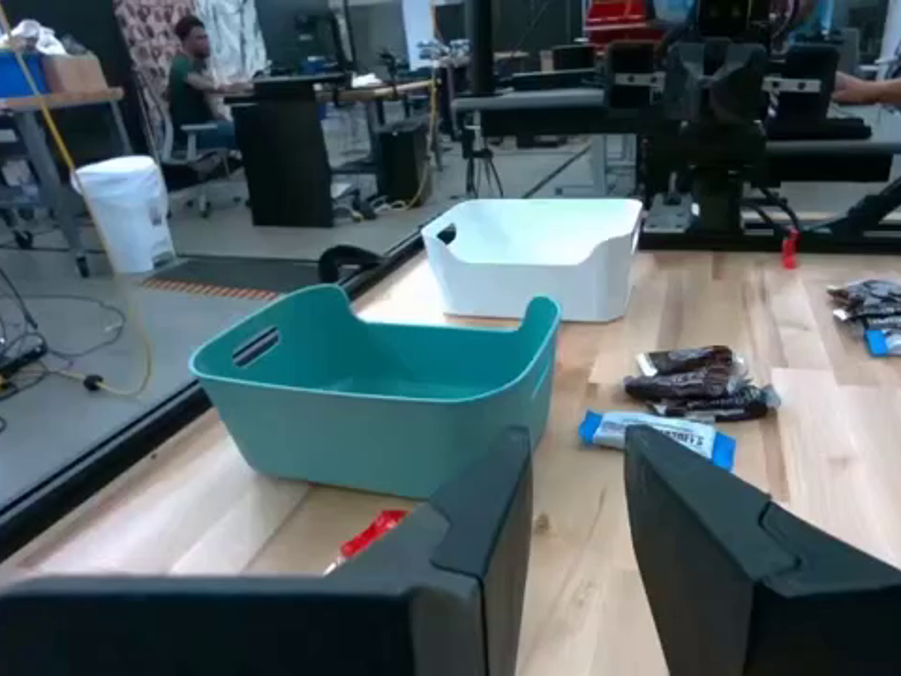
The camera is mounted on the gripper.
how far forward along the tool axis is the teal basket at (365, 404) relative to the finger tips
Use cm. 17.4cm ahead.
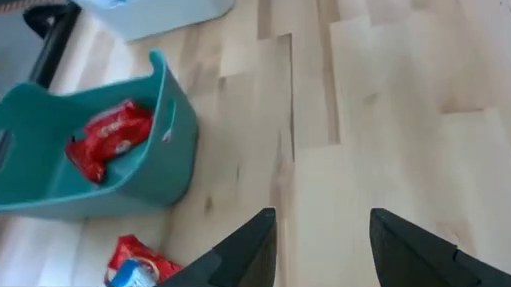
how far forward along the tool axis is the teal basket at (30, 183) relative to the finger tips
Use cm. 21.7cm ahead.
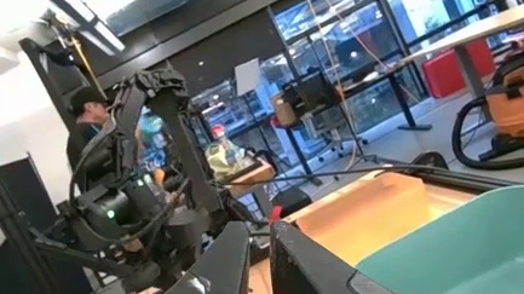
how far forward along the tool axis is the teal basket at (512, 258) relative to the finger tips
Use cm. 25.1cm ahead.
